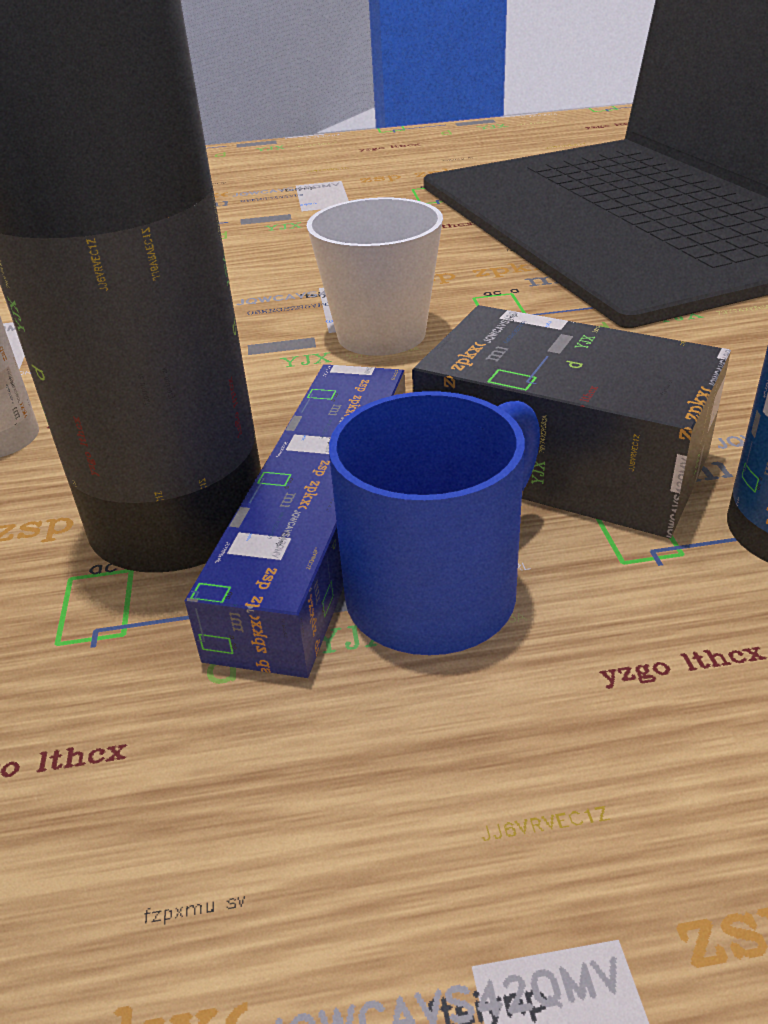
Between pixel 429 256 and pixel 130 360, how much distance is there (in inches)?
9.52

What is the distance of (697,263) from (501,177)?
241 millimetres

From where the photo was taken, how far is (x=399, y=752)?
1.015 ft

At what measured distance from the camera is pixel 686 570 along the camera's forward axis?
0.376 meters

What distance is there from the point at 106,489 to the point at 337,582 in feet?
0.347

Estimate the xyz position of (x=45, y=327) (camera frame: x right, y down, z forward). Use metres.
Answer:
(-0.126, -0.069, 0.323)

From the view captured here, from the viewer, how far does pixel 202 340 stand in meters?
0.342

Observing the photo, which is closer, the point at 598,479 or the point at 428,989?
the point at 428,989

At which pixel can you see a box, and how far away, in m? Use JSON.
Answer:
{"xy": [284, 541], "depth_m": 0.350}

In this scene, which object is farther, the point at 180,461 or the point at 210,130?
the point at 210,130

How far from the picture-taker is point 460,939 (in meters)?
0.256

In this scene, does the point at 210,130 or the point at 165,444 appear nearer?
the point at 165,444

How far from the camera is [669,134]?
790 mm

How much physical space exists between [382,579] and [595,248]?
1.339 feet

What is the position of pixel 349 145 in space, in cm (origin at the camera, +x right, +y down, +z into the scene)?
(-3.7, -39.1, 92.4)

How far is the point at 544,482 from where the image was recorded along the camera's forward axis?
40.9 cm

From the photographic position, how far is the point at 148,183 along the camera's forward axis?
0.979 feet

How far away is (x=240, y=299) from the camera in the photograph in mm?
626
